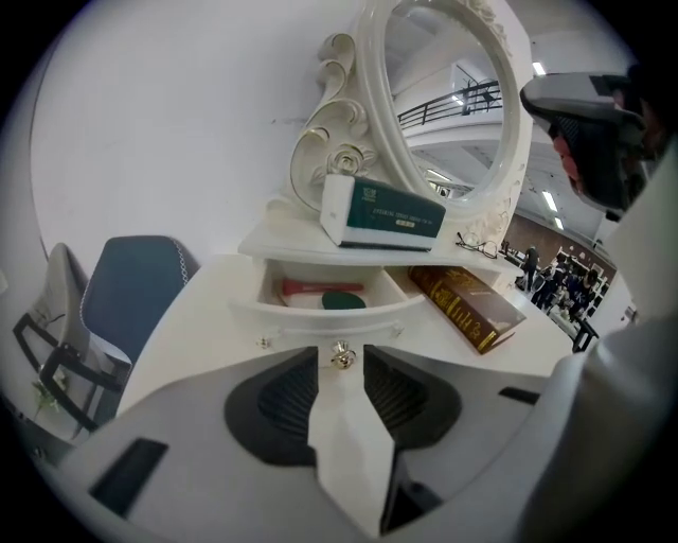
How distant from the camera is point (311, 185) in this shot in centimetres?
25.6

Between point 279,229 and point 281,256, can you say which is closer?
point 281,256

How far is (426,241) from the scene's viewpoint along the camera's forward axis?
227mm

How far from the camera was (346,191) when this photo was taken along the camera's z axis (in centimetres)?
15.5

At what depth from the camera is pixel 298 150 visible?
21.0 cm

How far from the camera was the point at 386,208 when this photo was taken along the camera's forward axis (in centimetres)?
17.3

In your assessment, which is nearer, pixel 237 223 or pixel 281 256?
pixel 281 256

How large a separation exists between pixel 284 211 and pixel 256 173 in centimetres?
8.7

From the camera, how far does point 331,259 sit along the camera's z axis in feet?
0.553

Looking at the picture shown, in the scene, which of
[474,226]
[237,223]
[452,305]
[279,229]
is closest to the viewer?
[279,229]

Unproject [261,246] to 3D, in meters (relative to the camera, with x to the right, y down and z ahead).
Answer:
(-0.082, -0.025, 0.156)

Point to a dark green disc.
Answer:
(343, 301)

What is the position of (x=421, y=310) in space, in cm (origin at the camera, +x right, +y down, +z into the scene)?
(14.7, 7.2, 26.7)

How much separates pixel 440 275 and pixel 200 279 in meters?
0.458

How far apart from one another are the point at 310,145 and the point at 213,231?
256 mm

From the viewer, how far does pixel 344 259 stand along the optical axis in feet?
0.567

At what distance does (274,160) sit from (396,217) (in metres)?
0.229

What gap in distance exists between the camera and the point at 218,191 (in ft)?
0.782
